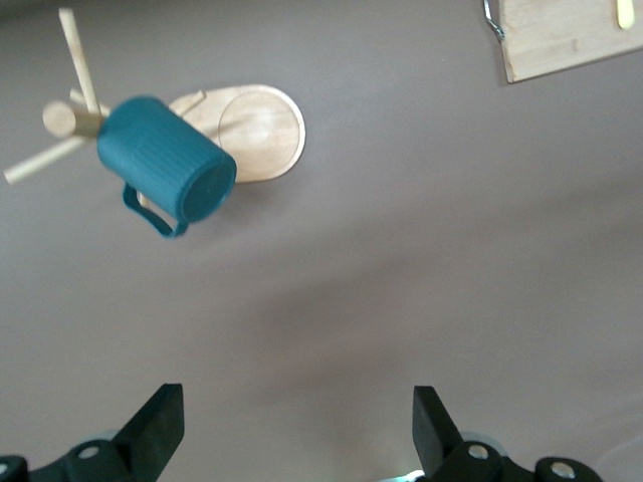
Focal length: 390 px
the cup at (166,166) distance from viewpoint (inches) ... 12.9
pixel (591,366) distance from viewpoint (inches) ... 27.1
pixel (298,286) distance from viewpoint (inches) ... 25.0
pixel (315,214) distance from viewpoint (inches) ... 24.1
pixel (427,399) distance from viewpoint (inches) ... 5.3
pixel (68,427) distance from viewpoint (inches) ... 26.4
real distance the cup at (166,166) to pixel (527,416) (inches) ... 28.9
